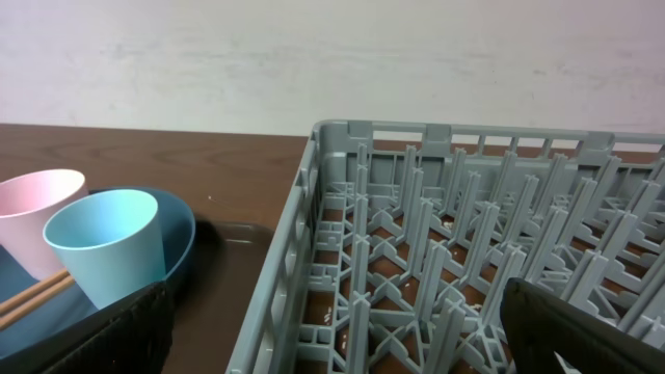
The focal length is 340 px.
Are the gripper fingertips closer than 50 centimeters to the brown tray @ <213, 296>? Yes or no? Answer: yes
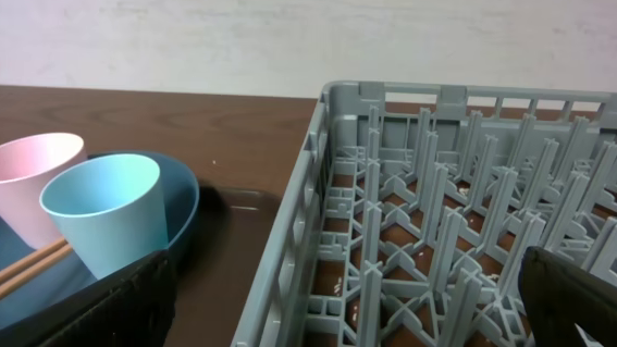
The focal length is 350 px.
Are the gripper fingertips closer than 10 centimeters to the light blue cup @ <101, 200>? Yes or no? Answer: no
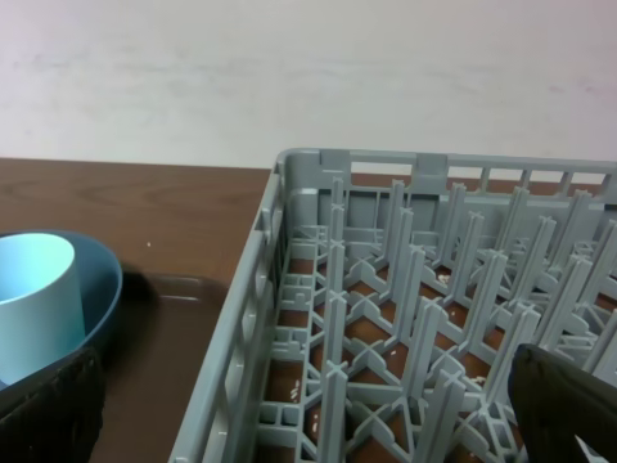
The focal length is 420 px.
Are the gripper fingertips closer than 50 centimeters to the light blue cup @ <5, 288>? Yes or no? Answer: yes
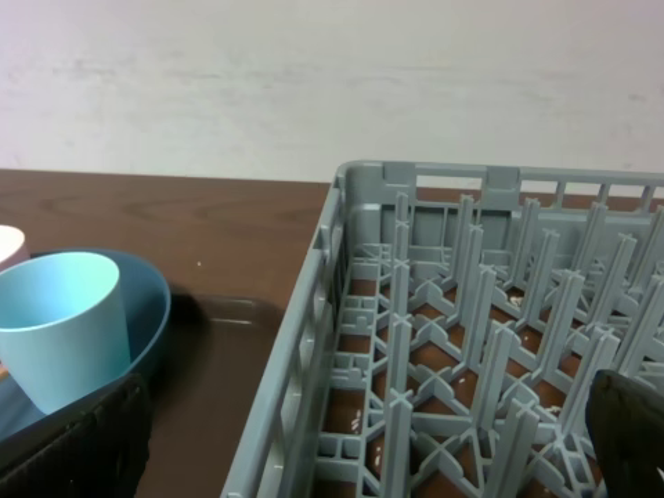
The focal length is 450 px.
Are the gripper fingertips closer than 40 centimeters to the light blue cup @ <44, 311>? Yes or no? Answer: yes
